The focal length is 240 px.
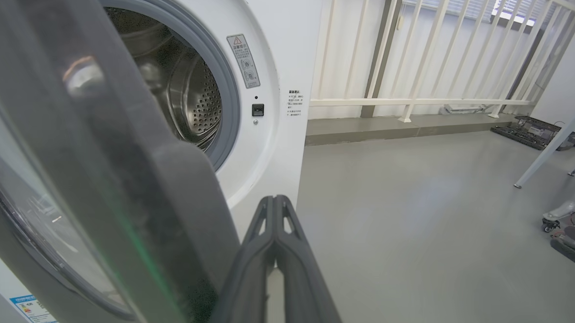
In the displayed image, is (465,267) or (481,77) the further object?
(481,77)

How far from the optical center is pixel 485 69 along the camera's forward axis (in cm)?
168.4

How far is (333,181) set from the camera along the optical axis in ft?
3.556

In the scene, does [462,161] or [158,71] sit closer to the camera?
[158,71]

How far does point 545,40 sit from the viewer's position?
172.5 cm

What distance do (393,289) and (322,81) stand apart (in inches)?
43.68

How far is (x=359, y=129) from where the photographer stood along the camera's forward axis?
1.540 metres

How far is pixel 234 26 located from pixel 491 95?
227.2 cm

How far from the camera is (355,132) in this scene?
1512 millimetres

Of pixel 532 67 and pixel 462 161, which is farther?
pixel 532 67

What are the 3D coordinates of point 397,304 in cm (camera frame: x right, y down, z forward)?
(27.4, 35.8, 59.7)

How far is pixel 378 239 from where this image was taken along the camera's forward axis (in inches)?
31.14

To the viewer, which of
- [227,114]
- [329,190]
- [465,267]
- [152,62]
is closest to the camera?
[227,114]

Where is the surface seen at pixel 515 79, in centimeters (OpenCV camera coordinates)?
(179.6, -65.1, 183.9)

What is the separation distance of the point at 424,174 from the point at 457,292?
0.670 m

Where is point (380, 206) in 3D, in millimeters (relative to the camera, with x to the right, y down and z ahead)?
(363, 179, 944)

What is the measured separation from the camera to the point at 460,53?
5.072 feet

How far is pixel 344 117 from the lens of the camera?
1.729 metres

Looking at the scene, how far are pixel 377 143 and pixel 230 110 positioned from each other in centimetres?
131.0

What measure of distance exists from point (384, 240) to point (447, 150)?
1021 mm

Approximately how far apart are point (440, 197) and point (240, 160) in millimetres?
956

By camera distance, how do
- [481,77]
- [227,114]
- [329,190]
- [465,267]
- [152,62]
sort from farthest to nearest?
1. [481,77]
2. [329,190]
3. [465,267]
4. [152,62]
5. [227,114]

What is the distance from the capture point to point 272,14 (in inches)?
13.03
